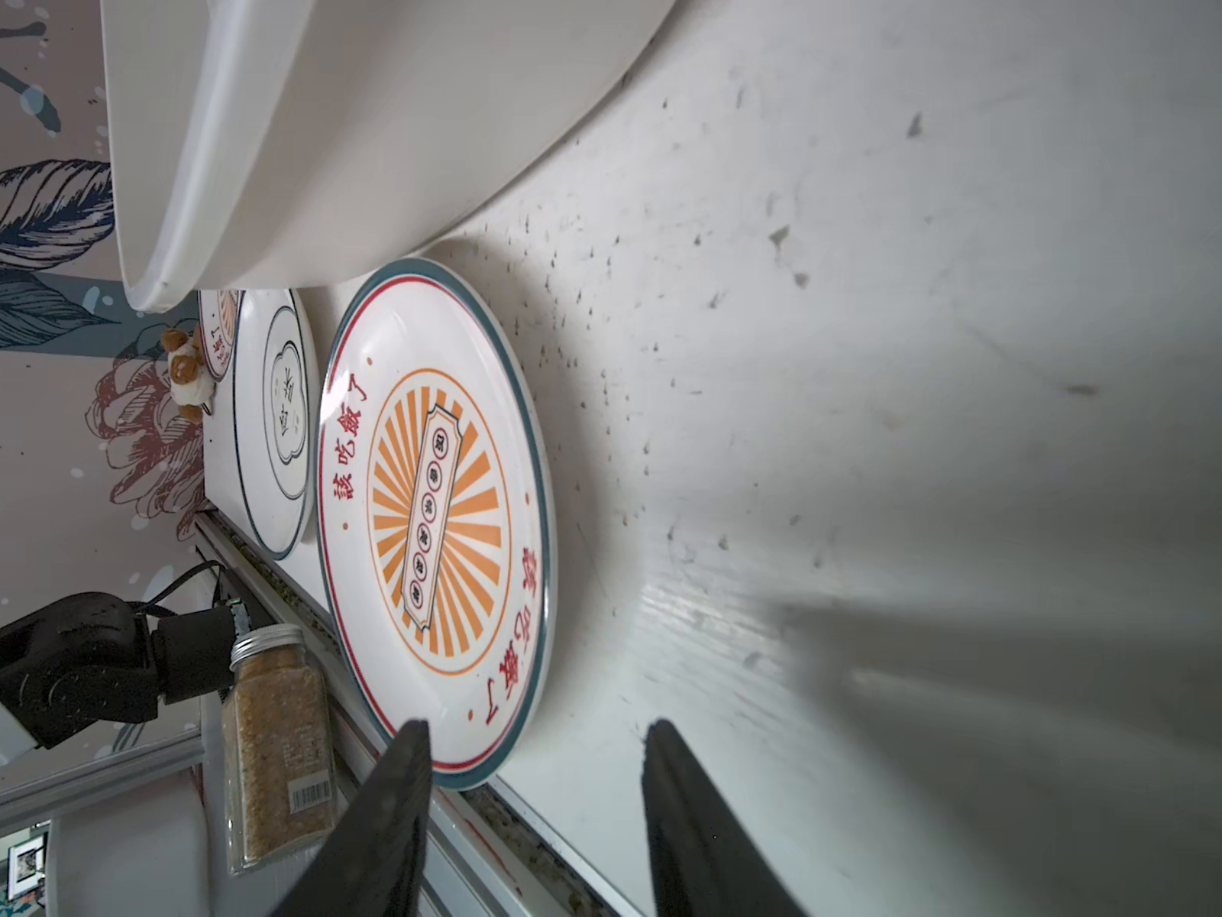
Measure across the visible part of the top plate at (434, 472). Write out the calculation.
Real size ≈ 16.7 cm
Edge pixels: (425, 260), (446, 786)
Size in the image = √((446 - 425)² + (786 - 260)²) = 526 px
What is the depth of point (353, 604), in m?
0.246
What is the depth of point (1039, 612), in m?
0.076
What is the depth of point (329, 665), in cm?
32.4
